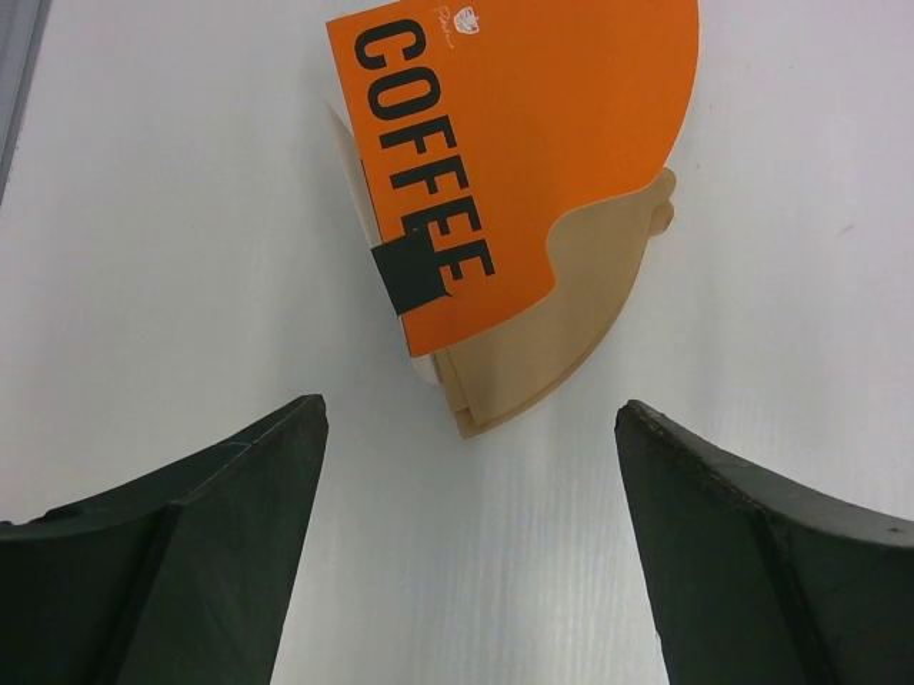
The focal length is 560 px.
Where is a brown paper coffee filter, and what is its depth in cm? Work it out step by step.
Location: (500, 371)
Endpoints: (455, 414), (674, 180)
Size in pixels = √((674 - 455)² + (414 - 180)²) = 320 px
True size ≈ 13.0 cm
Depth = focal length × true size / size in pixels = 560 × 13.0 / 320 = 22.8 cm
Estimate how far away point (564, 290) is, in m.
0.20
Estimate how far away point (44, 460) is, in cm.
22.3
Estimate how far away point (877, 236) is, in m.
0.24
